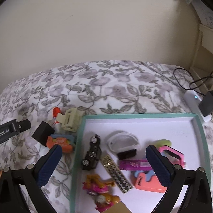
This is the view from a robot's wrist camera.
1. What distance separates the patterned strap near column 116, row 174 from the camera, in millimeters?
145 mm.
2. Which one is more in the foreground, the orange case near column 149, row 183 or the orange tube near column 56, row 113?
The orange case.
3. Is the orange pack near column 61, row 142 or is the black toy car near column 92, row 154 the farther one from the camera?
The orange pack.
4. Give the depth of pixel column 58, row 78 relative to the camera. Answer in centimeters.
38.6 cm.
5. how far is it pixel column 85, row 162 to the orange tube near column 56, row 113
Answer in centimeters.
15.5 cm.
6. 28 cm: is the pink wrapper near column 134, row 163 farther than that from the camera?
Nope.
